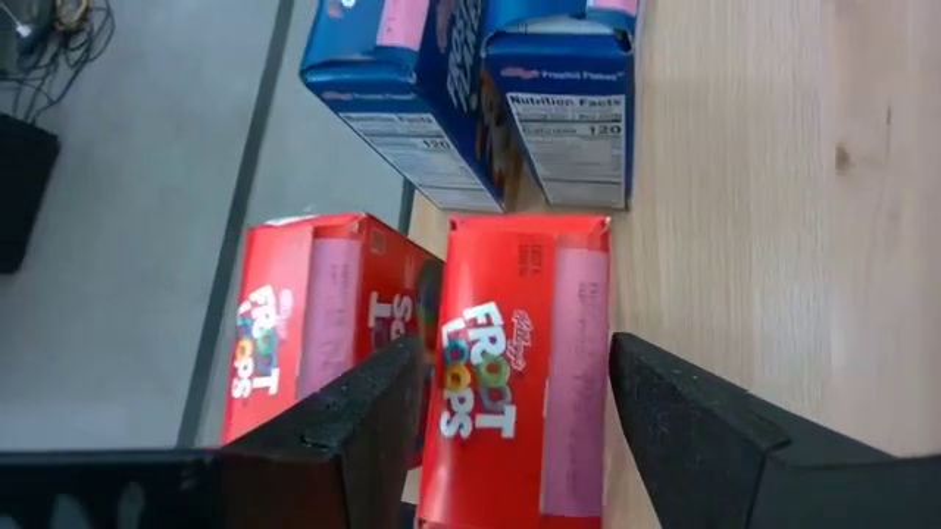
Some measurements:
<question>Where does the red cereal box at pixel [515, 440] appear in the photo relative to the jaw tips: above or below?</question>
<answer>Below.</answer>
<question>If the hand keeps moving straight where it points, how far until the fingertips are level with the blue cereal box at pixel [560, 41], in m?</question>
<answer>0.038 m.</answer>
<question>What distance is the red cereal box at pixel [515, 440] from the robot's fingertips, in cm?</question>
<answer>2.1 cm.</answer>
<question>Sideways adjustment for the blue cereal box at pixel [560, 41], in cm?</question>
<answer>Right: 1.2 cm.</answer>
